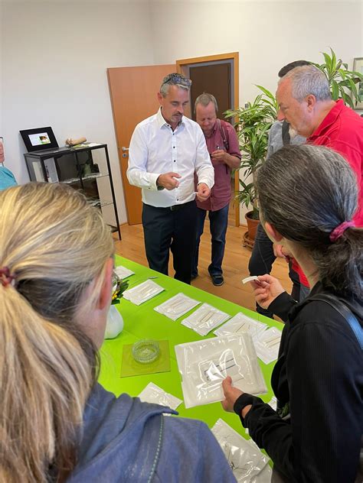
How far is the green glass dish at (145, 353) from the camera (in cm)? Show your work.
Opposite edges: (131, 351), (160, 351)
True span ≈ 11.1 cm
Span in pixels = 160 − 131 = 29 px
Focal length ≈ 330 px
Distance from the camera = focal length × true span ÷ span in pixels = 330 × 11.1 ÷ 29 = 126.3 cm
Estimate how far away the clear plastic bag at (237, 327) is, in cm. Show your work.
Opposite edges: (213, 333), (267, 326)
True span ≈ 22.6 cm
Span in pixels = √((267 − 213)² + (333 − 326)²) = 54 px
Distance from the camera = focal length × true span ÷ span in pixels = 330 × 22.6 ÷ 54 = 138.1 cm
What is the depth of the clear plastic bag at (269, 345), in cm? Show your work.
Opposite edges: (272, 326), (266, 364)
True span ≈ 15.2 cm
Span in pixels = √((272 − 266)² + (364 − 326)²) = 38 px
Distance from the camera = focal length × true span ÷ span in pixels = 330 × 15.2 ÷ 38 = 132.0 cm
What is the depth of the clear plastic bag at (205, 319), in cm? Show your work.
Opposite edges: (181, 323), (229, 316)
True span ≈ 21.6 cm
Span in pixels = √((229 − 181)² + (323 − 316)²) = 49 px
Distance from the camera = focal length × true span ÷ span in pixels = 330 × 21.6 ÷ 49 = 145.5 cm
